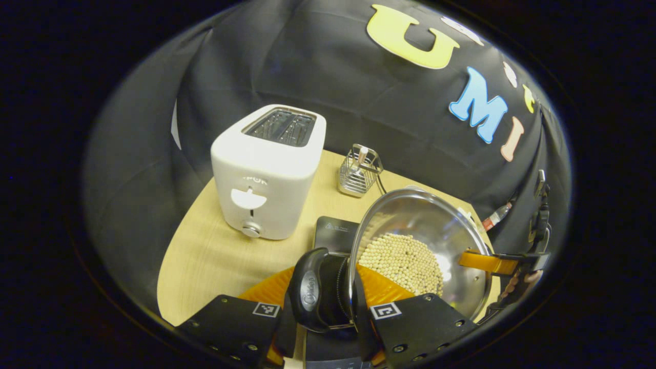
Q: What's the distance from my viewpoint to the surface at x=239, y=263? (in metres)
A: 0.217 metres
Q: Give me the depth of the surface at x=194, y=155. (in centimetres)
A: 51.8 centimetres
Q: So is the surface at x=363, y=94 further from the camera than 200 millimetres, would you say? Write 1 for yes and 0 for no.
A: 1
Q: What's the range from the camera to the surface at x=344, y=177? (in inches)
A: 16.4 inches
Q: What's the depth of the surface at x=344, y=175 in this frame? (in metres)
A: 0.416 metres
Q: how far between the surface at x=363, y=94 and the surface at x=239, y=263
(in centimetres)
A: 58.2 centimetres
